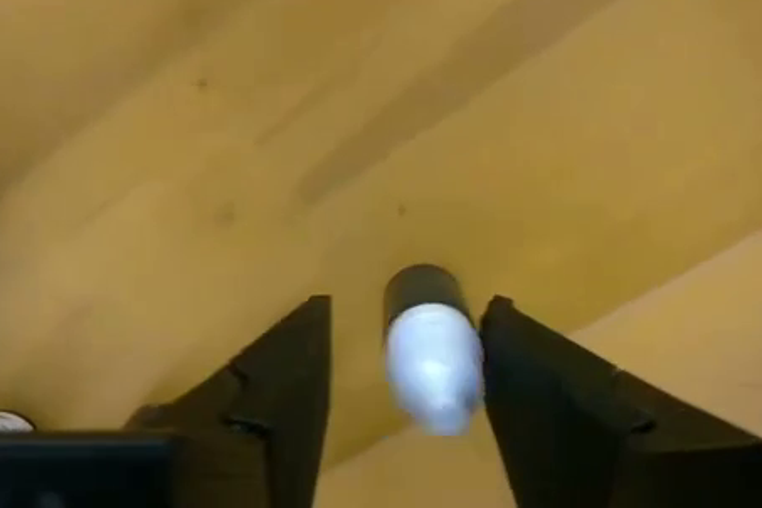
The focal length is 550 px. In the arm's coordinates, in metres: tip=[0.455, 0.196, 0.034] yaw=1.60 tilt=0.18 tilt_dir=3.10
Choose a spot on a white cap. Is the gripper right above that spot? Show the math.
White cap: pixel (434, 343)
Where the gripper would land: (416, 326)
Gap right in the picture ≈ 0.002 m
Gap up in the picture ≈ 0.002 m
Picture right, in the arm's axes = (cos(yaw), sin(yaw)) = (cos(1.60), sin(1.60)) = (-0.029, 1.000)
Picture up, in the arm's axes = (-sin(yaw), cos(yaw)) = (-1.000, -0.029)
Move = gap right × picture right + gap up × picture up = 0.002 × (-0.029, 1.000) + 0.002 × (-1.000, -0.029) = (-0.002, 0.002) m
Target = tip + move = (0.455, 0.196) + (-0.002, 0.002) = (0.453, 0.198) m
Distance to move = √((-0.002)² + 0.002²) = 0.003 m
Lined up (within 0.02 m)? 0.003 < 0.02, so yes
